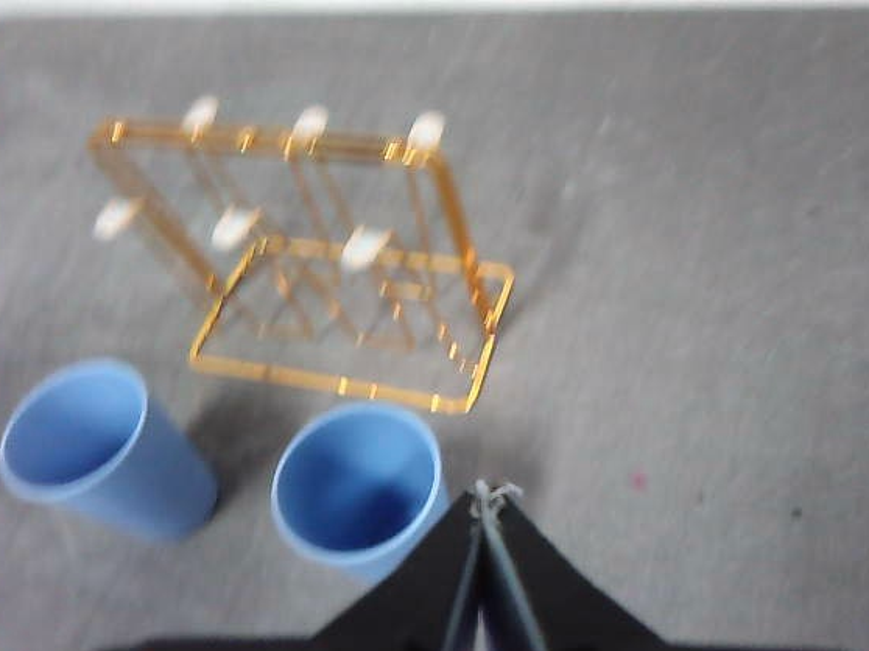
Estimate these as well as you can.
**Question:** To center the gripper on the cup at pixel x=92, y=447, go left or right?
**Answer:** Left

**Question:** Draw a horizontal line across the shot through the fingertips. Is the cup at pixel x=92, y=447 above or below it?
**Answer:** Above

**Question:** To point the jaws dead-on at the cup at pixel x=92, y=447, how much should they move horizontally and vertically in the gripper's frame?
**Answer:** 24.6cm to the left, 13.0cm down

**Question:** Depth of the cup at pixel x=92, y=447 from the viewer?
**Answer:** 43.7cm

